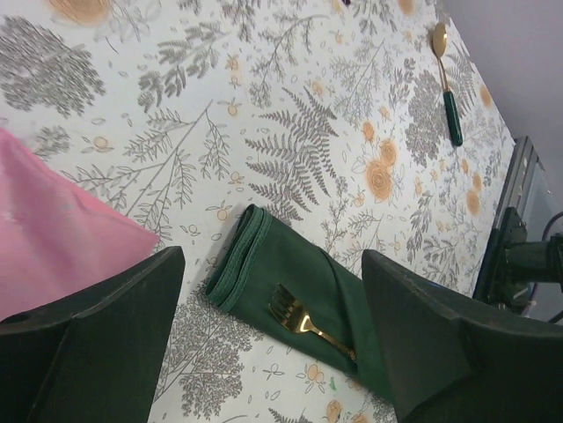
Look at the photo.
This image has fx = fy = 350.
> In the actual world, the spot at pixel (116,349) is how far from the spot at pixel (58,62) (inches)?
The distance is about 8.0 inches.
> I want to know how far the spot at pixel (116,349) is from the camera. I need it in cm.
It's about 8.9 centimetres away.
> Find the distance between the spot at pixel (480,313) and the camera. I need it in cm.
The depth is 7.9 centimetres.
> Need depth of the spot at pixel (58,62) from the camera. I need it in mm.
The depth is 213 millimetres.
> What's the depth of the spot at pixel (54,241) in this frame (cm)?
It's about 18.4 centimetres away.
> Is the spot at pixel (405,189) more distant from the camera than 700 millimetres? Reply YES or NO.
NO.
